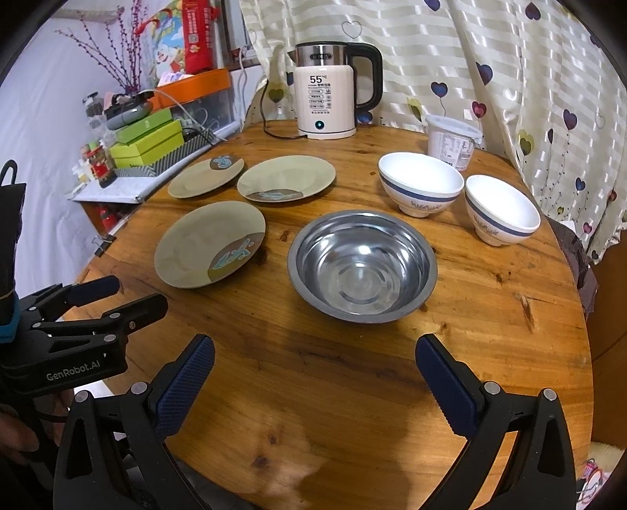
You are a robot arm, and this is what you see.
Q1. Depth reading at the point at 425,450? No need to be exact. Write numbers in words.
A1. Five inches.

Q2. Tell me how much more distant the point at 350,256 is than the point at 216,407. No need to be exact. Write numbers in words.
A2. Three inches.

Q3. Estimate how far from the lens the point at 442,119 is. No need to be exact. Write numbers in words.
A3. Fourteen inches.

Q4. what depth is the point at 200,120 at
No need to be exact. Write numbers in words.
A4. Twenty-three inches.

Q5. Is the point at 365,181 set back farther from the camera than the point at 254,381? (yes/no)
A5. Yes.

